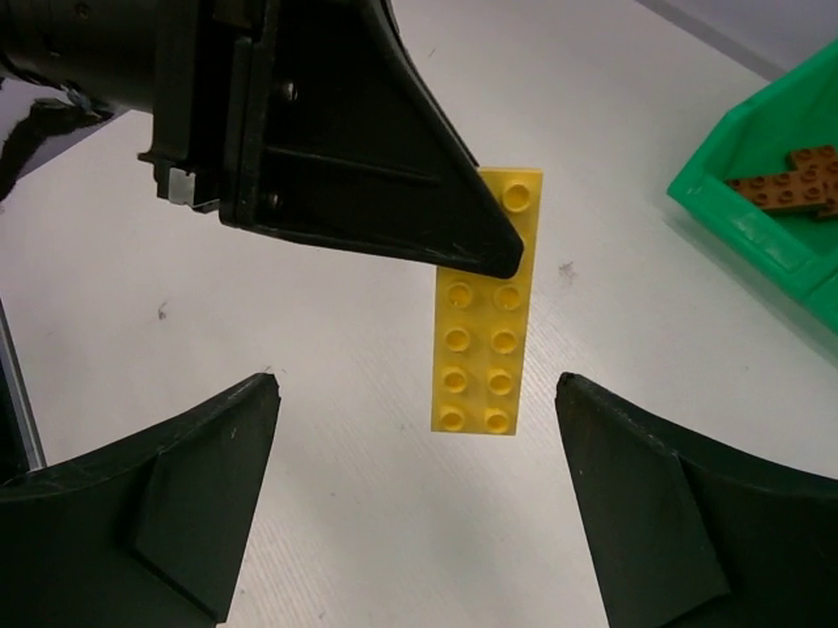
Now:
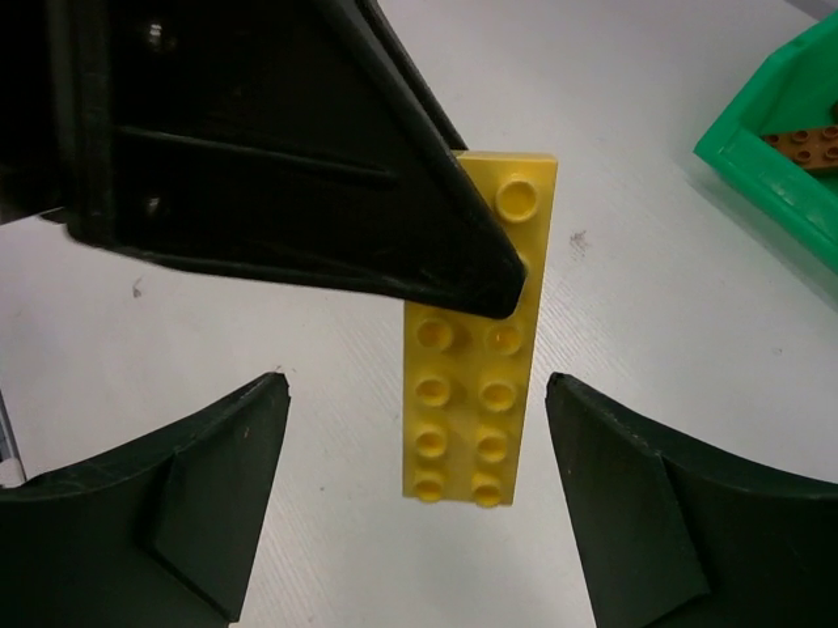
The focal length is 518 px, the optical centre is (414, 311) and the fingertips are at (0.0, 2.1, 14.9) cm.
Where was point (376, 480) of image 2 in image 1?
[383, 486]
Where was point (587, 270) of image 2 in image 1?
[574, 296]
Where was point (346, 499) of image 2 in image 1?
[355, 503]
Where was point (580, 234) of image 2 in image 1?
[568, 265]
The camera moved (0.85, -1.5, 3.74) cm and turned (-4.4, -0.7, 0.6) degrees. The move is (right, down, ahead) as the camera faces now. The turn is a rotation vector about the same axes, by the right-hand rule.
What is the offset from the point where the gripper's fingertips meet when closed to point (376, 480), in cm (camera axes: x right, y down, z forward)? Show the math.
In image 1: (383, 486)
Lens distortion: small
Without the rotation = (383, 486) rotated by (4.4, 0.7, -0.6) degrees = (392, 443)
Disparity in y = 443 - 480 = -37 px
Pixels from centre = 443 - 311 = 132 px
Depth = (focal length * move down - pixels from centre * move ahead) / disparity = (518 * (-1.5) - 132 * 3.74) / (-37) = (-777 - 493.68) / (-37) = -1270.68 / (-37) = 34.3 cm
Right of the camera = (x - centre x) * depth / focal length = (376 - 414) * 34.3 / 518 = -2.5 cm
Down from the camera = (y - centre y) * depth / focal length = (480 - 311) * 34.3 / 518 = 11.2 cm
From the fingertips = (right, down, depth) - fingertips = (-2.5, 11.2, 34.3) - (0.0, 2.1, 14.9) = (-2.5, 9.1, 19.4) cm
Between the fingers? no
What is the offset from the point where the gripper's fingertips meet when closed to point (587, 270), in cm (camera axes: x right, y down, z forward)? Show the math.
In image 1: (574, 296)
Lens distortion: small
Without the rotation = (574, 296) rotated by (4.4, 0.7, -0.6) degrees = (581, 254)
Disparity in y = 254 - 270 = -16 px
Pixels from centre = 254 - 311 = -57 px
Depth = (focal length * move down - pixels from centre * move ahead) / disparity = (518 * (-1.5) - (-57) * 3.74) / (-16) = (-777 - (-213.18)) / (-16) = -563.82 / (-16) = 35.2 cm
Right of the camera = (x - centre x) * depth / focal length = (587 - 414) * 35.2 / 518 = 11.8 cm
Down from the camera = (y - centre y) * depth / focal length = (270 - 311) * 35.2 / 518 = -2.8 cm
From the fingertips = (right, down, depth) - fingertips = (11.8, -2.8, 35.2) - (0.0, 2.1, 14.9) = (11.8, -4.9, 20.3) cm
Between the fingers? no
